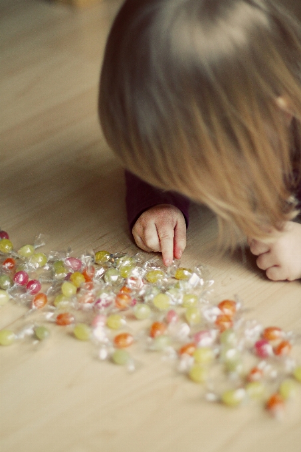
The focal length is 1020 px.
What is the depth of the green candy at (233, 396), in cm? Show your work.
Endpoints: (221, 397), (245, 397)
Real size ≈ 2.0 cm
Size in the image = 245 - 221 = 24 px
Depth = focal length * real size / size in the image = 1020 * 2.0 / 24 = 85.0 cm
